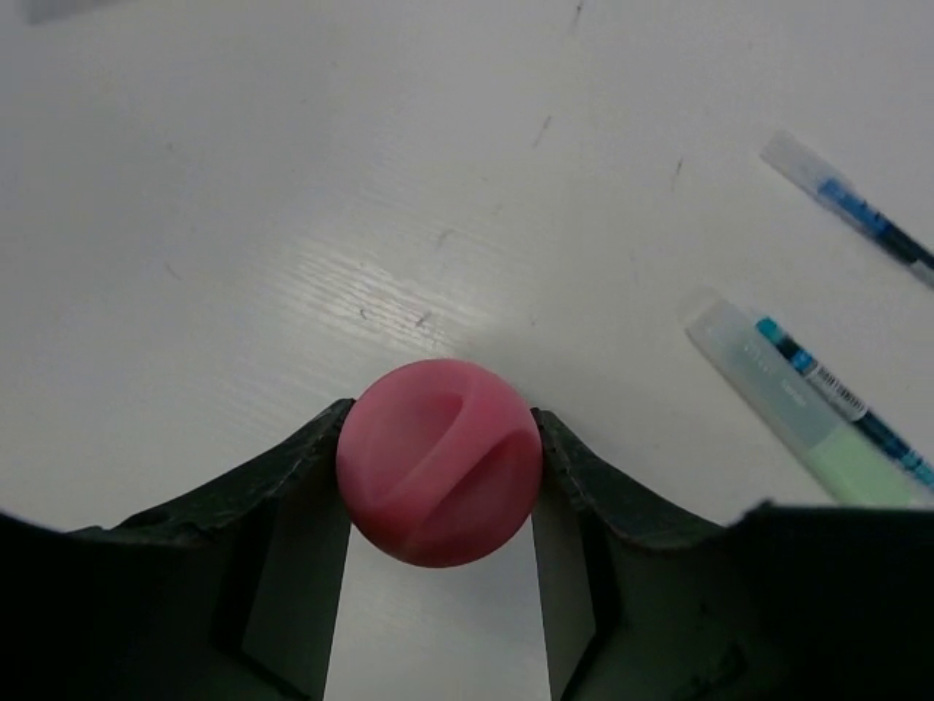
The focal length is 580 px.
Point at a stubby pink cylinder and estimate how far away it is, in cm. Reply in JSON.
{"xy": [440, 460], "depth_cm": 11.6}
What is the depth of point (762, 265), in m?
0.259
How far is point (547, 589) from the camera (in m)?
0.111
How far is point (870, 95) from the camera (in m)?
0.261
